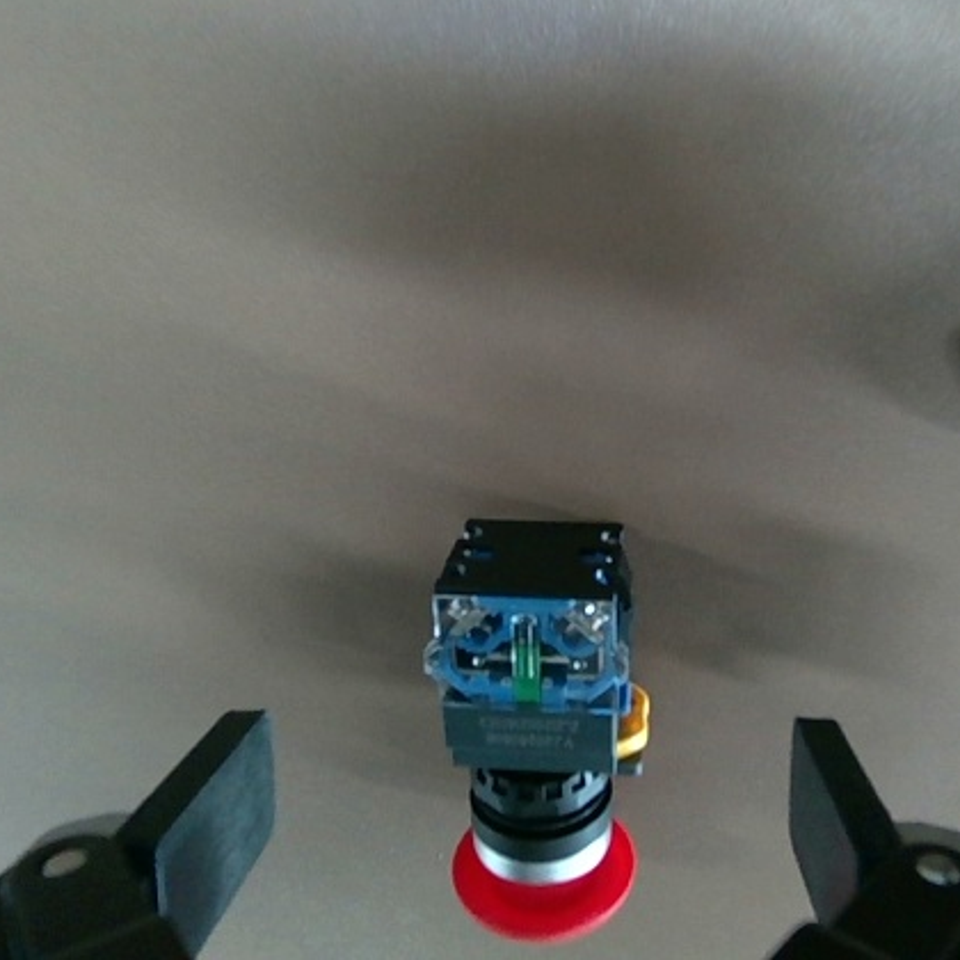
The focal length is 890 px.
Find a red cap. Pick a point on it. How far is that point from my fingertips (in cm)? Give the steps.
Where the fingertips would meet: at (539, 737), depth ≈ 16.4 cm
Red cap: at (524, 913), depth ≈ 17.7 cm
Ahead = object depth − fingertip depth = 17.7 − 16.4 = 1.3 cm
Right of the fingertips ≈ -0.4 cm
Down from the fingertips ≈ 4.1 cm
Total distance = √(ahead² + right² + down²) = √(1.3² + (-0.4)² + 4.1²) = 4.3 cm
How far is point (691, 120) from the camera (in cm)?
14.8
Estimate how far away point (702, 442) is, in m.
0.169
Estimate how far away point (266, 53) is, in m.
0.148
